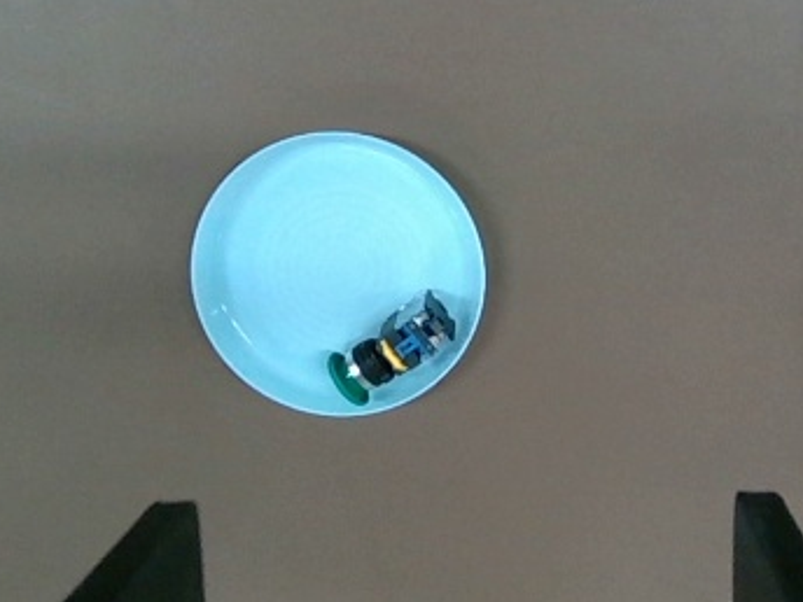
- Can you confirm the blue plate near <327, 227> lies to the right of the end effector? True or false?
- False
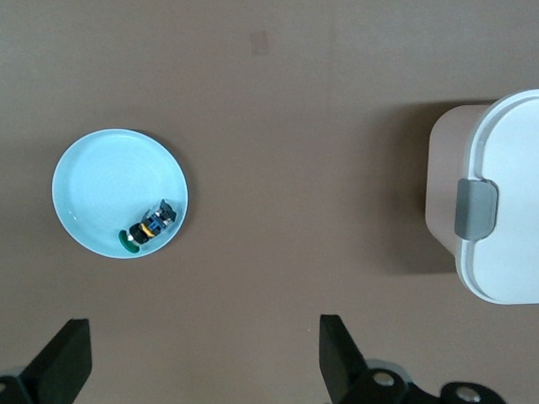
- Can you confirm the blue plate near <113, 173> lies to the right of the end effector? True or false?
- False
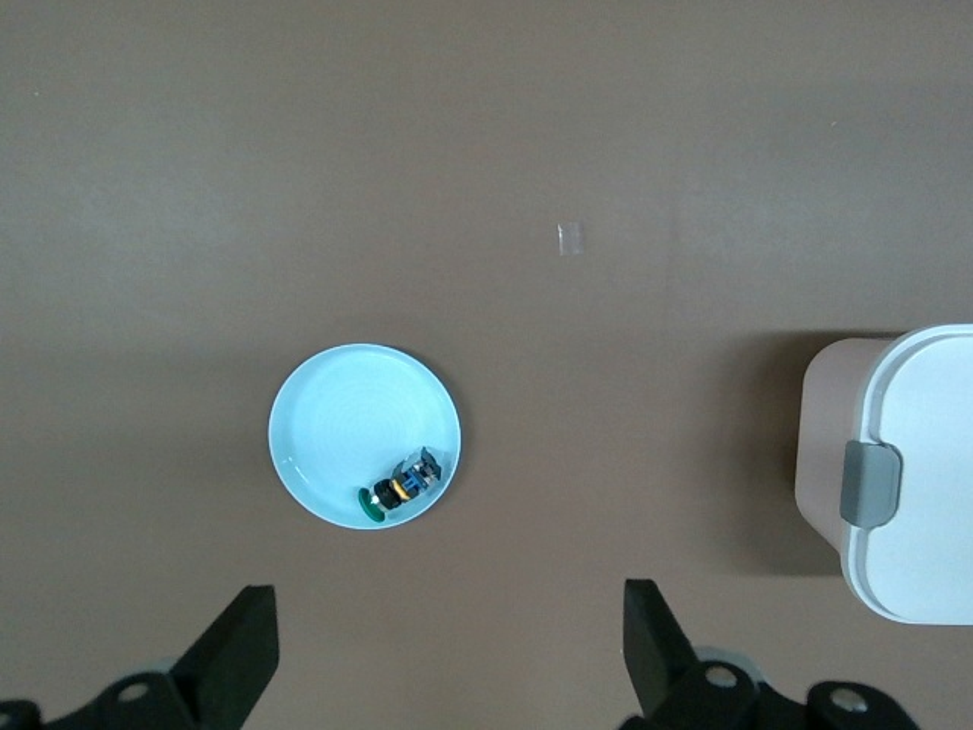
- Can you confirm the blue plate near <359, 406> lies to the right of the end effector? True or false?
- False
